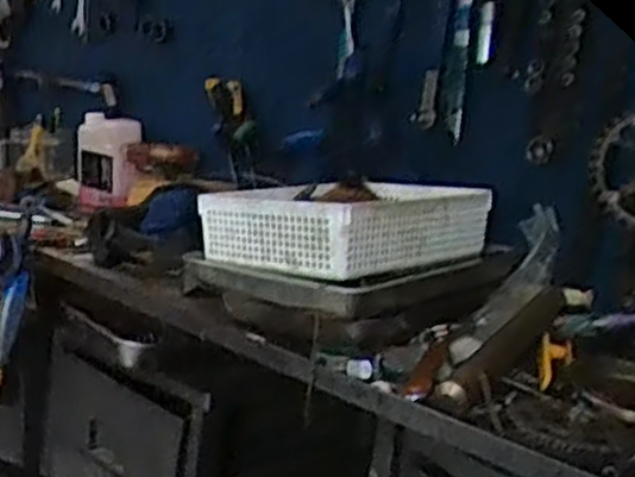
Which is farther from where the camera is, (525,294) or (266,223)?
(525,294)

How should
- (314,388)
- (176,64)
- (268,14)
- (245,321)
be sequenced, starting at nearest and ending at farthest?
(314,388)
(245,321)
(268,14)
(176,64)

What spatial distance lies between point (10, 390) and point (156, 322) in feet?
1.245

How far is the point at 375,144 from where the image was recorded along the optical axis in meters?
1.293

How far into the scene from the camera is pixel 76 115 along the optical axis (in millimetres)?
1795

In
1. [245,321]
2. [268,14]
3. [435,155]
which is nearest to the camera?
[245,321]

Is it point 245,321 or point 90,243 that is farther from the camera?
point 90,243

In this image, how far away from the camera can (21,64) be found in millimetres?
1879

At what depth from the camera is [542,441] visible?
0.761 metres

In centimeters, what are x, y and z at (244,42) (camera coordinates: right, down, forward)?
(-13.0, -34.5, 150.3)

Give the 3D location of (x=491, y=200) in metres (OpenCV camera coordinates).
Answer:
(0.234, -0.050, 1.169)

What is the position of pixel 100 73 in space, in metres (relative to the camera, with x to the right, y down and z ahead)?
(-0.447, -0.340, 1.728)

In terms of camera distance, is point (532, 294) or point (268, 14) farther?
point (268, 14)

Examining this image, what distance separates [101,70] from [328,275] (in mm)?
988

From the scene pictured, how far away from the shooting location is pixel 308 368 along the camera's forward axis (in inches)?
36.10

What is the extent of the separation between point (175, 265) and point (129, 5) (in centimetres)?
67.2

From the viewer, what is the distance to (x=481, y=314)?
43.76 inches

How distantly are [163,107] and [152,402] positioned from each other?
2.297ft

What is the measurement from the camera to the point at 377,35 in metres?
1.321

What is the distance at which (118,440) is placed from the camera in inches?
47.30

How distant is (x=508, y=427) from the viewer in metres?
0.804

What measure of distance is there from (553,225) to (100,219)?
25.38 inches

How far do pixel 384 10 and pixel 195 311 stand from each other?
551 mm
